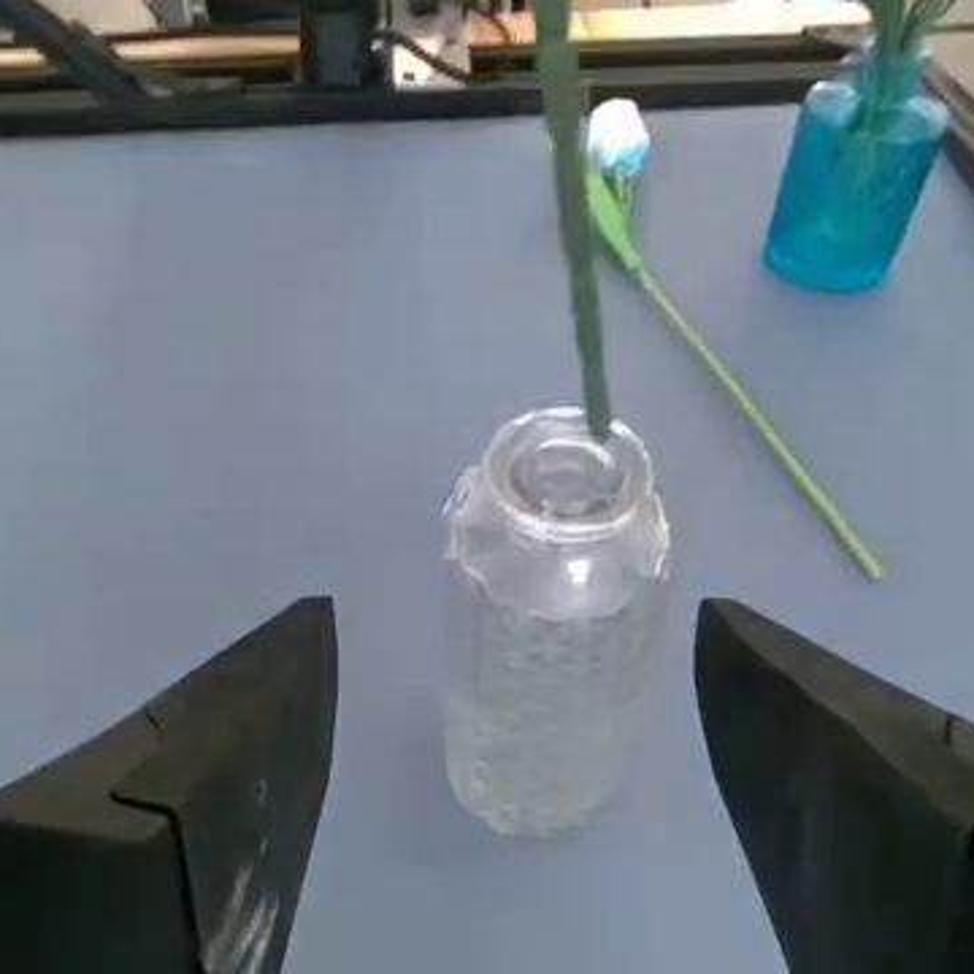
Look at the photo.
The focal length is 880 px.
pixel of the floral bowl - not in view
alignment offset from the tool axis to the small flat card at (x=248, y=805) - not in the image
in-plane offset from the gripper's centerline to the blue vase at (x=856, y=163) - 17.8 cm right, then 5.6 cm up
